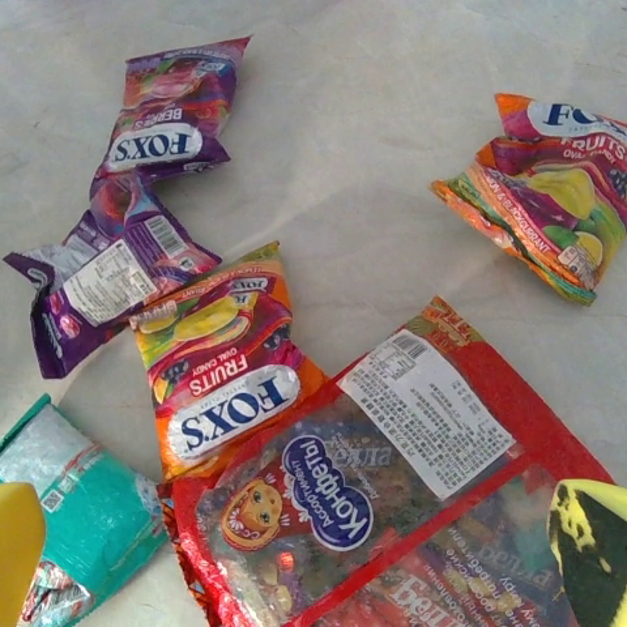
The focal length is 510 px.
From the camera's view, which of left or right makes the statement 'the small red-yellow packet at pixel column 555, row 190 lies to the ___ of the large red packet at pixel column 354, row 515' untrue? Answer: Left
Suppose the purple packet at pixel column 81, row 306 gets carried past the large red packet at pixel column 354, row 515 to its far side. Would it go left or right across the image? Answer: Right
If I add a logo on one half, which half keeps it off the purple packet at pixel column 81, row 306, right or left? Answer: Right
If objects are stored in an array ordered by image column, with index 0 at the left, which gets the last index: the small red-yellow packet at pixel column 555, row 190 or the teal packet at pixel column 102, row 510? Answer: The small red-yellow packet
